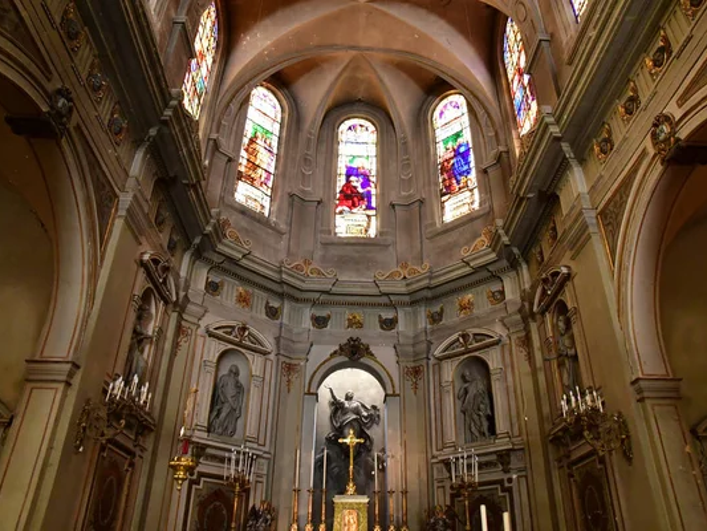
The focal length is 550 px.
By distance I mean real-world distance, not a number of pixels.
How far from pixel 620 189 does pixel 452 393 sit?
660cm

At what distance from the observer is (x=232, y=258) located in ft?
42.1

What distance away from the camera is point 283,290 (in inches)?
545

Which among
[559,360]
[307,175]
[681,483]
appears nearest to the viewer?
[681,483]

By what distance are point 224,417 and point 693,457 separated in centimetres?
875

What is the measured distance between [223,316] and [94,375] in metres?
5.01

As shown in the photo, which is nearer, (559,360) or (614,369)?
(614,369)

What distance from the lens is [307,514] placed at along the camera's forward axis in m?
11.7

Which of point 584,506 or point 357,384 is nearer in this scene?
point 584,506

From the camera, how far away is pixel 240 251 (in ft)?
42.4

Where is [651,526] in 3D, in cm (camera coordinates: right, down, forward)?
(357, 312, 646)

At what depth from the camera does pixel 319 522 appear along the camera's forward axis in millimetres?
11915

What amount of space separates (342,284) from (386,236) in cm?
215

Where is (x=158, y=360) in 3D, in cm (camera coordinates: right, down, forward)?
(-370, 180, 1043)

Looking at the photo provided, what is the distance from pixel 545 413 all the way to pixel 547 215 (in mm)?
3827

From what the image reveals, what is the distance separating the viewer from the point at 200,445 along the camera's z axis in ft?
35.9

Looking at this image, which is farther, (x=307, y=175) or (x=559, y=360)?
(x=307, y=175)

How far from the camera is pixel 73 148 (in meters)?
7.00

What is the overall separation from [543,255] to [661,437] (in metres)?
5.00

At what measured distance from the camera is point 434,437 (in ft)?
40.8

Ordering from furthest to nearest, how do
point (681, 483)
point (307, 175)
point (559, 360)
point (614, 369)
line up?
point (307, 175) > point (559, 360) > point (614, 369) > point (681, 483)

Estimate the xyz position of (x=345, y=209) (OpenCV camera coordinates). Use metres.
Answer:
(-0.23, -1.66, 16.08)

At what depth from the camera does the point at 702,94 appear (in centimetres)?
596
